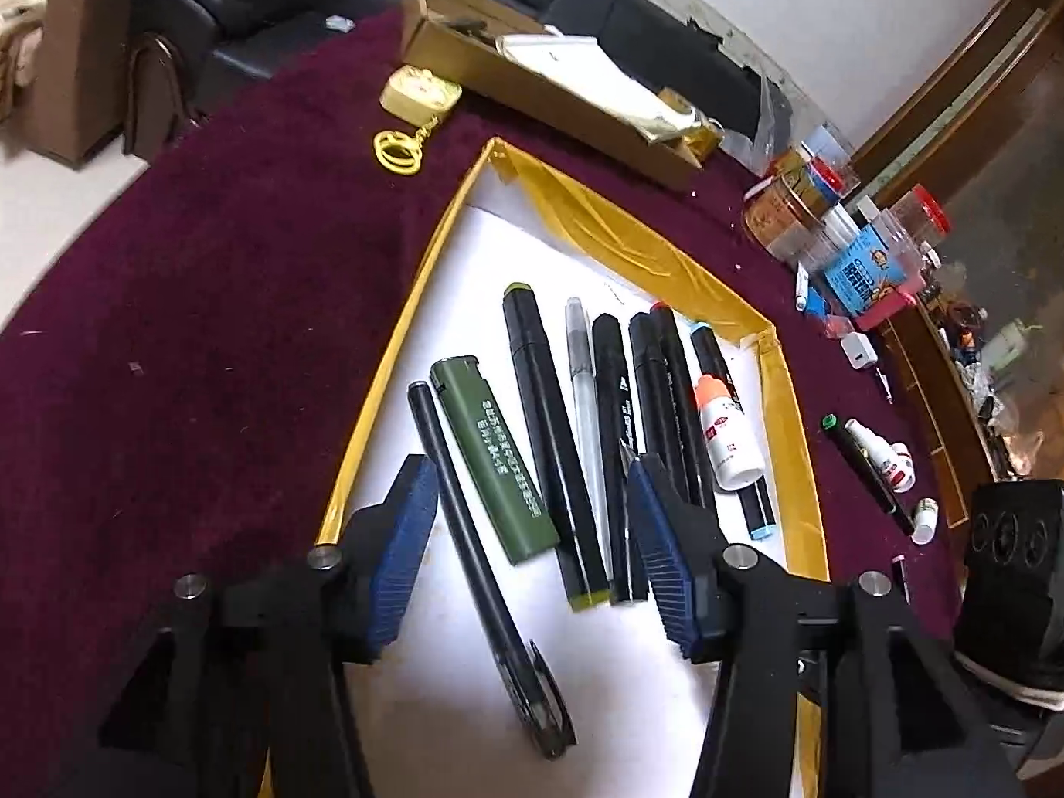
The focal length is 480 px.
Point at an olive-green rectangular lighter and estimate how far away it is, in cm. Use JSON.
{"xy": [495, 457], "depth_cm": 16.3}
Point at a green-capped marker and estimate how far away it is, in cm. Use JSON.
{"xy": [868, 473], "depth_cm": 35.9}
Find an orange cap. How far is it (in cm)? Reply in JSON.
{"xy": [711, 392], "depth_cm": 25.6}
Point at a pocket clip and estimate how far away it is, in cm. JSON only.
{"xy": [550, 688], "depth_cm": 12.9}
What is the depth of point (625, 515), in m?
0.18
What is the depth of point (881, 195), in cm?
131.2
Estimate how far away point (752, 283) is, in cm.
44.6
